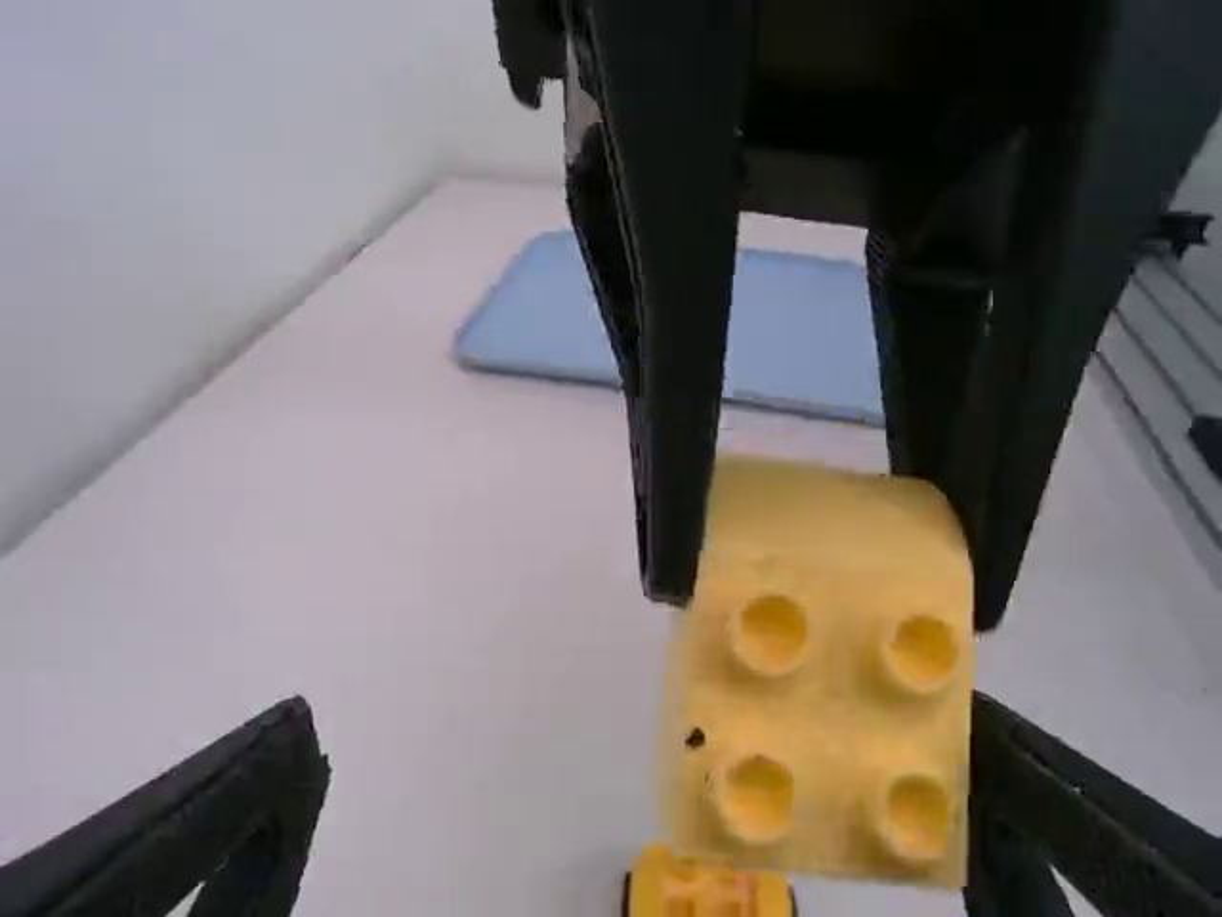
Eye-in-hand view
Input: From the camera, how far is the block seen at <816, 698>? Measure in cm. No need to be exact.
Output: 8 cm
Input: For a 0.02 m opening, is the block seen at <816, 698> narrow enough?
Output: No
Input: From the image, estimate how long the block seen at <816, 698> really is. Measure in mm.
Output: 44 mm
